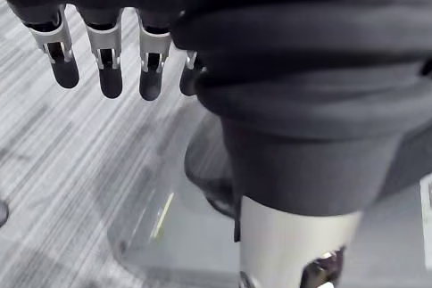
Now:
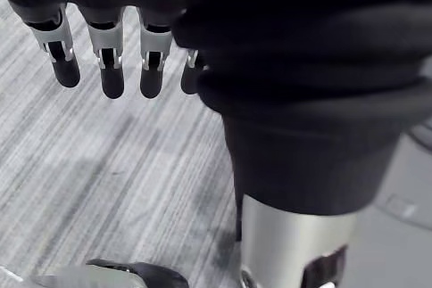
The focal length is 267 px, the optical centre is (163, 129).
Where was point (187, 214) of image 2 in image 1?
[85, 202]
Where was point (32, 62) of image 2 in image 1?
out of view
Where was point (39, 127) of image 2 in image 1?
out of view
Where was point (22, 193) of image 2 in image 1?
out of view
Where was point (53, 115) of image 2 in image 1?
out of view
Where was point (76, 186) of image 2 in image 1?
out of view
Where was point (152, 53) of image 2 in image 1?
on the gripper
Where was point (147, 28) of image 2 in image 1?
on the gripper
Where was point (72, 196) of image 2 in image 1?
out of view
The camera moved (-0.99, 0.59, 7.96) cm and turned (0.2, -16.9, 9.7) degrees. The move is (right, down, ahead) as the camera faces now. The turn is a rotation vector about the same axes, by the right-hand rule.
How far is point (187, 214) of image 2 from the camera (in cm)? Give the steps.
Same point in image 1: (85, 202)
Lens distortion: small
With the camera's turn undone = (85, 202) rotated by (-0.2, 16.9, -9.7) degrees = (178, 206)
Parallax in x = 178 - 187 = -9 px, too small to triangulate
Depth ≈ 51.6 cm
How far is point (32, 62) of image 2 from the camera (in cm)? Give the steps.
Same point in image 1: out of view, so can't triangulate
Depth ≈ 61.7 cm
